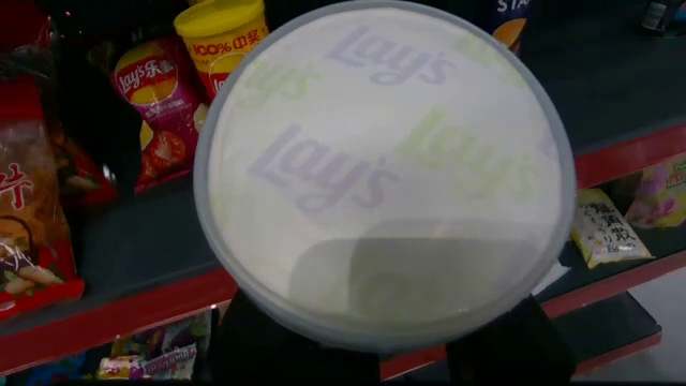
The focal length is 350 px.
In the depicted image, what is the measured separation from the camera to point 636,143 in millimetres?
372

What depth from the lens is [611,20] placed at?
0.58 m

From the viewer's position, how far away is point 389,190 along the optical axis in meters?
0.07

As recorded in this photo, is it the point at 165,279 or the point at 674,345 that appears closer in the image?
the point at 165,279

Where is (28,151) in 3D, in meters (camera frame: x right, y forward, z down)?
(-0.355, 0.393, -0.051)

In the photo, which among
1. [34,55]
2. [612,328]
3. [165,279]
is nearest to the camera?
[165,279]

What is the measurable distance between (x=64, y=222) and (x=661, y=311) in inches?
60.32

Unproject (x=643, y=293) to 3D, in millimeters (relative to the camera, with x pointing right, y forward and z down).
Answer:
(985, 1126, 314)

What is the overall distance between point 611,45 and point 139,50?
66.2 cm

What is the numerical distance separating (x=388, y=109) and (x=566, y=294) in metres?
0.78

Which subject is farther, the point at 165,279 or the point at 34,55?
the point at 34,55

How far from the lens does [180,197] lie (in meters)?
0.44

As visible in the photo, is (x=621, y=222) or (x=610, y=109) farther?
(x=621, y=222)

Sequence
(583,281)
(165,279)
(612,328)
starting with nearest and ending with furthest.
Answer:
(165,279), (583,281), (612,328)

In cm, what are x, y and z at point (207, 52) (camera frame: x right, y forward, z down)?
(-10.0, 25.9, -10.8)

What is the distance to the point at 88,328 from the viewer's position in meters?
0.34

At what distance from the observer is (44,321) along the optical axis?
1.100ft

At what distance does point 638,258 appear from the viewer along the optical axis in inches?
28.17

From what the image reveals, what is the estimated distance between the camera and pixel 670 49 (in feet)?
1.61

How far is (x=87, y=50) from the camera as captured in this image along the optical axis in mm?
459

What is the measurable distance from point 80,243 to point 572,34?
77.0cm

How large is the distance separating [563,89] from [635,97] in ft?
0.25

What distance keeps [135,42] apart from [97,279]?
285 millimetres
